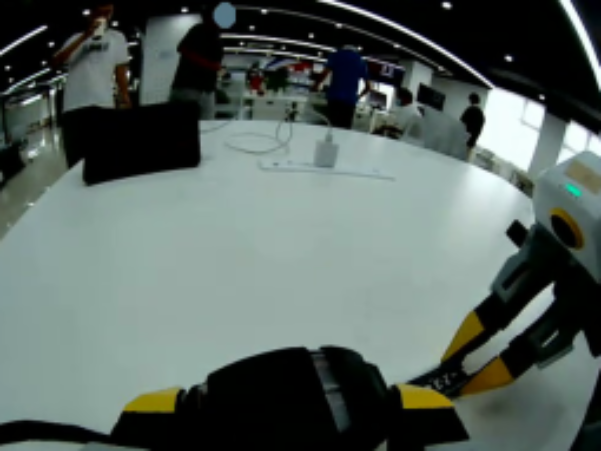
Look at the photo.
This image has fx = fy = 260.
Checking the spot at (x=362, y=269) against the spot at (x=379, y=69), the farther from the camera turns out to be the spot at (x=379, y=69).
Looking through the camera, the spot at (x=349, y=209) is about 36.8 cm away.
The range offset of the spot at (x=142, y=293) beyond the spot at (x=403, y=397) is 10.6 cm.
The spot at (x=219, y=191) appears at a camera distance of 35.9 cm.
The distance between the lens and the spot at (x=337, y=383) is 6.9 cm.
